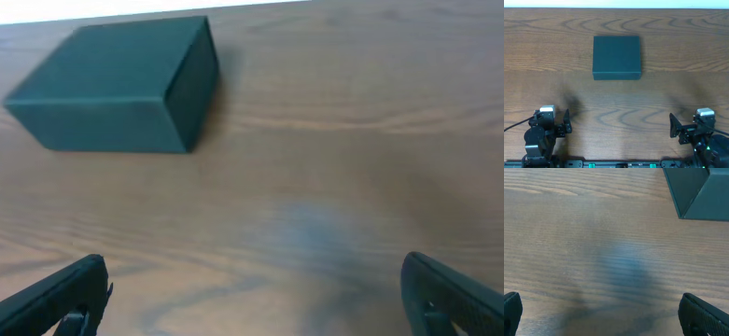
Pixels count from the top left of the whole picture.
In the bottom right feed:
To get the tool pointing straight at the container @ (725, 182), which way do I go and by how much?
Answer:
Go 6.3 inches to the right and 1.7 inches up.
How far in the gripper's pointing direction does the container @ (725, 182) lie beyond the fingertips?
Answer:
It's 6.1 inches.
